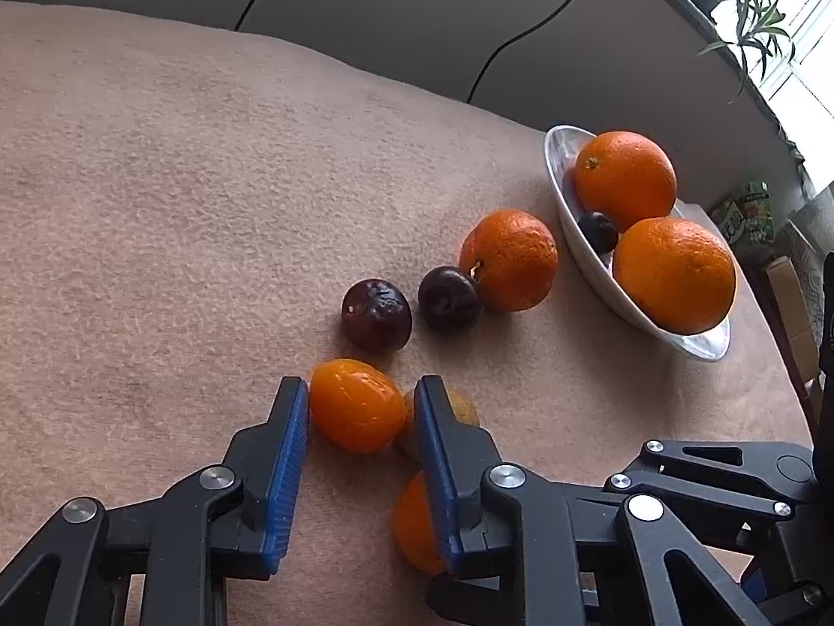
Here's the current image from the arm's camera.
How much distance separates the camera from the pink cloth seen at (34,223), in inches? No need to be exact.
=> 5
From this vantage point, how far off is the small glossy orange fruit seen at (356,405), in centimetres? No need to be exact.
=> 12
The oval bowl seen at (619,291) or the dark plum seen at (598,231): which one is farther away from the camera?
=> dark plum
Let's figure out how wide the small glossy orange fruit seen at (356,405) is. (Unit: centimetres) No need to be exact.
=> 3
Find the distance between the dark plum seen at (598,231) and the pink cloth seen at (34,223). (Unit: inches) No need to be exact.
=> 10
